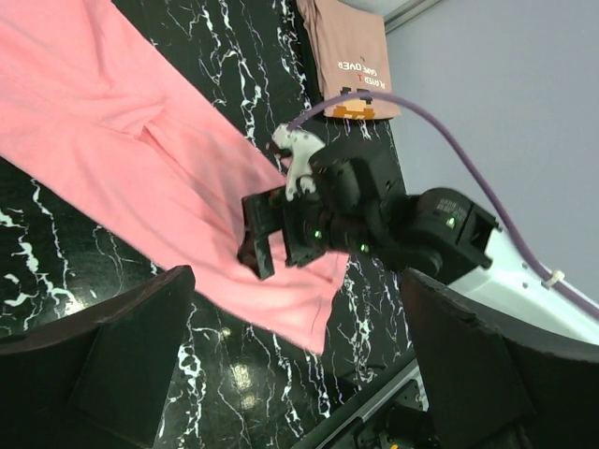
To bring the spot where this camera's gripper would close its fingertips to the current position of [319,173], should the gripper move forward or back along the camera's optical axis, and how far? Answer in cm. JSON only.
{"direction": "forward", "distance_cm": 17.6}

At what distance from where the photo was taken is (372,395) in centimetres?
64.5

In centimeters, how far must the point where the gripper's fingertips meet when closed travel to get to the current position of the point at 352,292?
51.1

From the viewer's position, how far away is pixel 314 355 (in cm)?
56.4

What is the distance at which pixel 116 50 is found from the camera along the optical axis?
1.352 ft

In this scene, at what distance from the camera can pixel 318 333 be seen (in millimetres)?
561

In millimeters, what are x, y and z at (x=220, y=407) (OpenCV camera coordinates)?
(-100, 223, 449)

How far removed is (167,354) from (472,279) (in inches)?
10.20

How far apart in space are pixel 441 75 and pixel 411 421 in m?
0.68

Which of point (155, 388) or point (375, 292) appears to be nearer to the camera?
point (155, 388)

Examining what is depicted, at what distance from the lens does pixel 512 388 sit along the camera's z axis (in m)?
0.07

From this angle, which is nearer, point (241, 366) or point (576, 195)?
point (241, 366)

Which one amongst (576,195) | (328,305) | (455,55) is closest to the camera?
(328,305)

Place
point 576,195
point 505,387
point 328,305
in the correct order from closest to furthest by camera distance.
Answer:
point 505,387
point 328,305
point 576,195

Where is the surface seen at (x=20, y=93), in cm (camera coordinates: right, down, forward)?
(-27.0, -13.0, 34.7)

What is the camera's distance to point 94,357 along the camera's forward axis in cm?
7.9

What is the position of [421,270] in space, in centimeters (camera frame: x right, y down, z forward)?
(10.1, 3.6, 30.6)

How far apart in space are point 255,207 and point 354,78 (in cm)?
40.4

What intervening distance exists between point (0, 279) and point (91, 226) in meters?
0.09

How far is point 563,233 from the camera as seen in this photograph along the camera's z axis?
2.202 ft

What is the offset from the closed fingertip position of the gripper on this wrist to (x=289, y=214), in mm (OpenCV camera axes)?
(-11, -34, 264)

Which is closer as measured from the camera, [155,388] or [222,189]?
[155,388]

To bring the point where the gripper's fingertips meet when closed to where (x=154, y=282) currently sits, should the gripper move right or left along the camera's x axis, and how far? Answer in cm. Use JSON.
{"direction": "left", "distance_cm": 4.6}

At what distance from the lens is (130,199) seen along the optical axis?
0.40 meters

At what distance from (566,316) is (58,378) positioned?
34.8 cm

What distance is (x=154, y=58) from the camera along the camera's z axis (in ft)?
1.46

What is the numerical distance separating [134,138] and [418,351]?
0.39m
